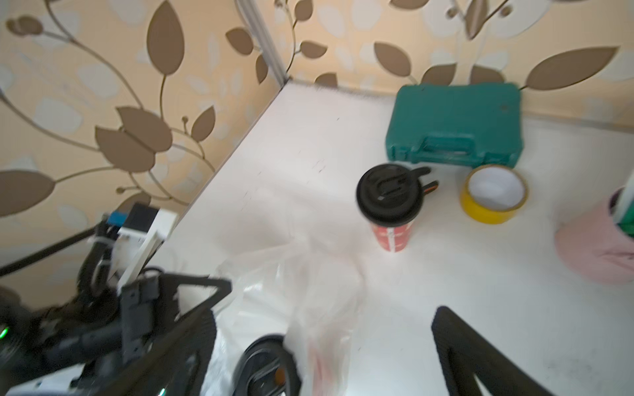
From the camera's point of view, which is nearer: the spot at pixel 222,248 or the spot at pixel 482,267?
the spot at pixel 482,267
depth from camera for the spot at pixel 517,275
35.1cm
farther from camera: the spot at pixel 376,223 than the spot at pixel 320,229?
no
